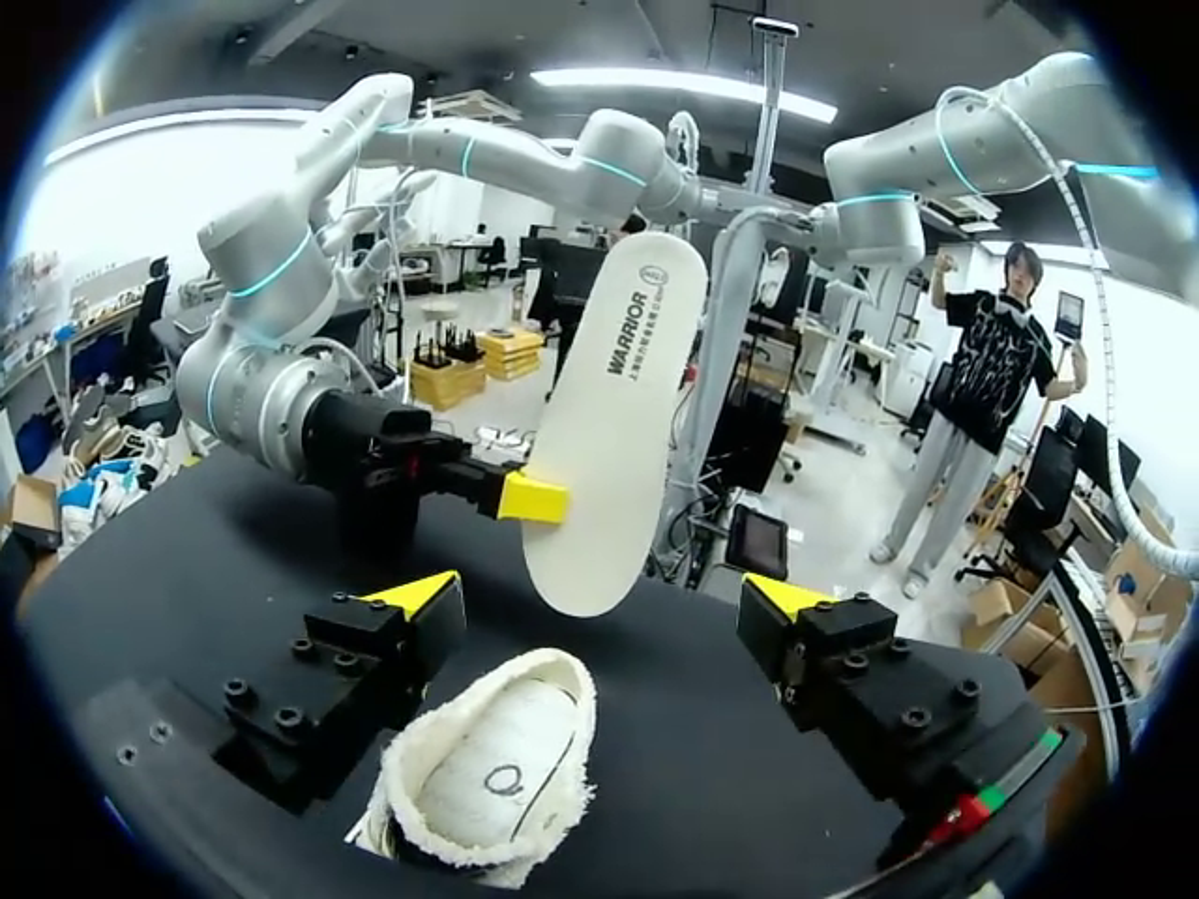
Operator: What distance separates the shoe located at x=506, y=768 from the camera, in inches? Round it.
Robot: 7 in
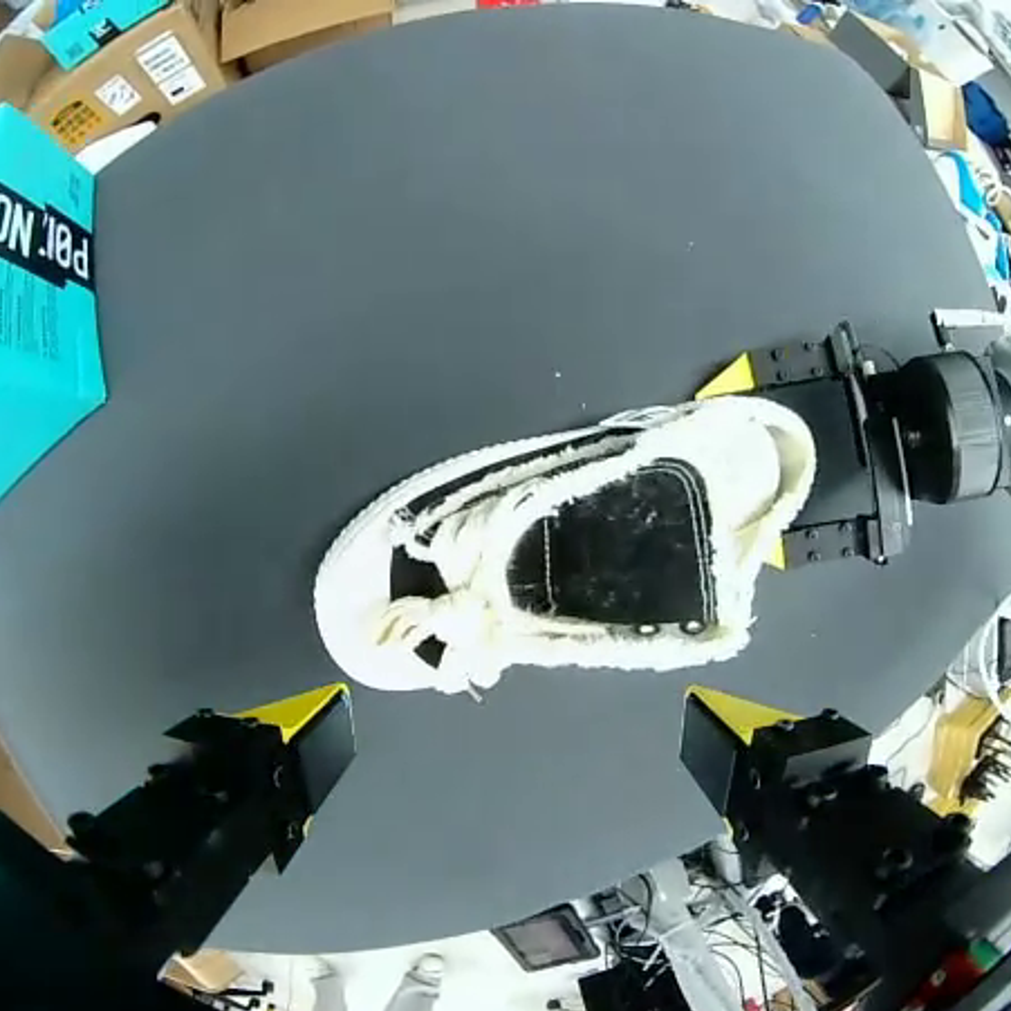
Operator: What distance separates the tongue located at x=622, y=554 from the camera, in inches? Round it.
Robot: 6 in
